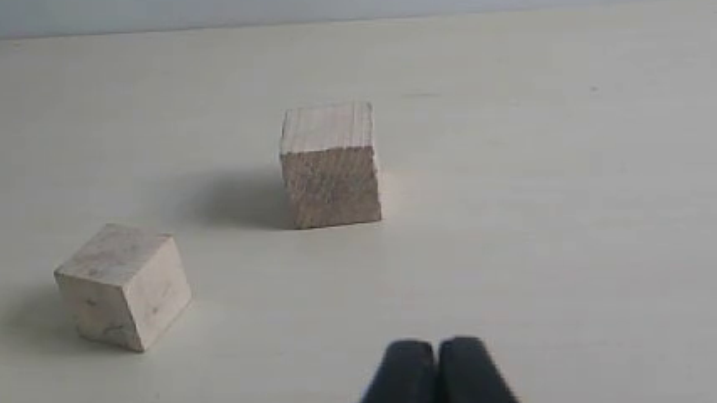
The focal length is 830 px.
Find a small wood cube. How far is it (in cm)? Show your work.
Position in the image: (123, 286)
Edges: (78, 329), (173, 244)
Size in pixels = √((173 − 78)² + (329 − 244)²) = 127 px
Physical size ≈ 6.0 cm
Depth = focal length × physical size / size in pixels = 830 × 6.0 / 127 = 39.2 cm
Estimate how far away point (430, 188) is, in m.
0.477
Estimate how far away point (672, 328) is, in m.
0.372
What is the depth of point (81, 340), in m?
0.397
